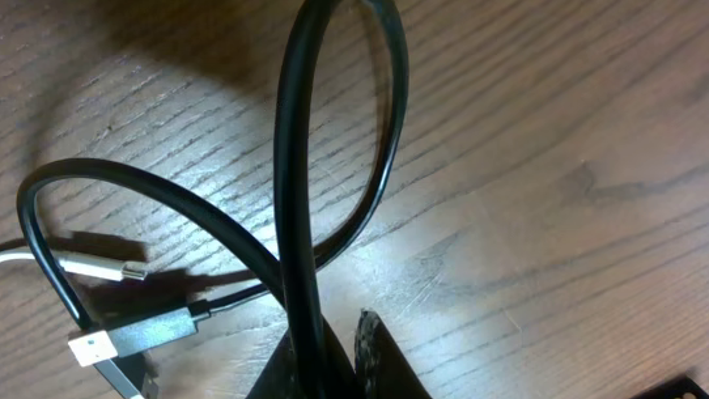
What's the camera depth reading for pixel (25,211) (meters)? 0.119
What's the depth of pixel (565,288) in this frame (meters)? 0.206
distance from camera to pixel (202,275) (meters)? 0.149
